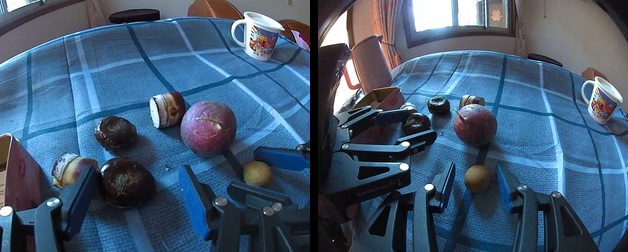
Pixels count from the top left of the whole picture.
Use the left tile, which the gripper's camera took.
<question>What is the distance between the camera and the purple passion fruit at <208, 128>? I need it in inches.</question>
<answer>About 4.9 in</answer>
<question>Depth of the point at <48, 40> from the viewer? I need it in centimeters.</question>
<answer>About 119.3 cm</answer>
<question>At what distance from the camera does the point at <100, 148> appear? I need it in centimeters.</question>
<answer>About 16.4 cm</answer>
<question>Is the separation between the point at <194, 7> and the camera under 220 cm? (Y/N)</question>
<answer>Y</answer>
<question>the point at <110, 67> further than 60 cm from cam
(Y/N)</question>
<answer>N</answer>
